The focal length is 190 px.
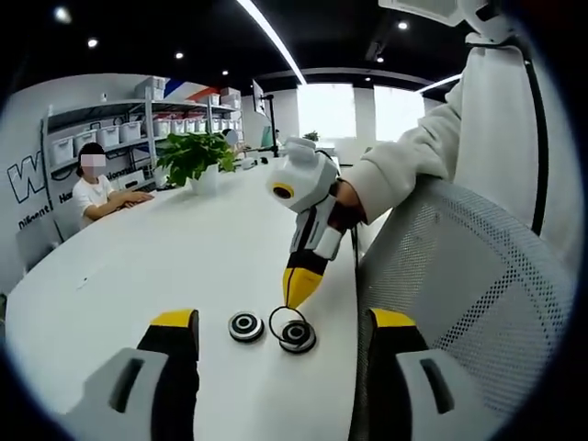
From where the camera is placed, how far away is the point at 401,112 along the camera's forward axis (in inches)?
167.57

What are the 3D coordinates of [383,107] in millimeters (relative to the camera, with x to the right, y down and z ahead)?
(2679, -3348, 4336)

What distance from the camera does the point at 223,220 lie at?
0.533 m

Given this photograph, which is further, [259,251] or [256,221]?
[256,221]

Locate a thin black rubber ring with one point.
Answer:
(284, 316)

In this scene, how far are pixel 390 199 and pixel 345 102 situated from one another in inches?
224.32

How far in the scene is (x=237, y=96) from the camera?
3837mm

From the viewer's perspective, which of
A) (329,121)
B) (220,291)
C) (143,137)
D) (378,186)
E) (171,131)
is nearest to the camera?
(378,186)

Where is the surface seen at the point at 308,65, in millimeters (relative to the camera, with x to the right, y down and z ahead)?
(435, -3789, 3480)

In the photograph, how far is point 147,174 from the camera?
2.237 m

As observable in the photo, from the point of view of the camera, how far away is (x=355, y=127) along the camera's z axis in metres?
4.793

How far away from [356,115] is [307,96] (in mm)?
1505

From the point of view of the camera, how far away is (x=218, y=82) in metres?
3.637

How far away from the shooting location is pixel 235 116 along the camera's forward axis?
4.181m

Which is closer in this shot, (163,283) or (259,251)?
(163,283)

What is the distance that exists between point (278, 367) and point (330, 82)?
605.0 centimetres

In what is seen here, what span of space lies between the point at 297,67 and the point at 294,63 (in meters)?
0.233

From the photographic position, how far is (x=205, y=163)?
0.732 metres
